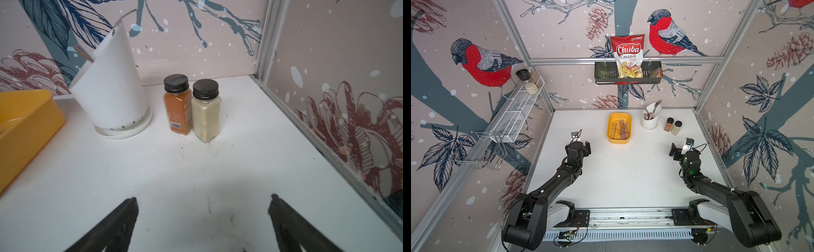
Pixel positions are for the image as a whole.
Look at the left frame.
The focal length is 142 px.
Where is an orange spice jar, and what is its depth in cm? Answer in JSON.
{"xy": [177, 106], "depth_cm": 25.9}
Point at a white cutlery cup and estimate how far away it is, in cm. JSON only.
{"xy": [113, 94], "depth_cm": 24.9}
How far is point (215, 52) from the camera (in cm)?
50.7
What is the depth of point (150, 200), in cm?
20.9
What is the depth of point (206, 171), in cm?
24.3
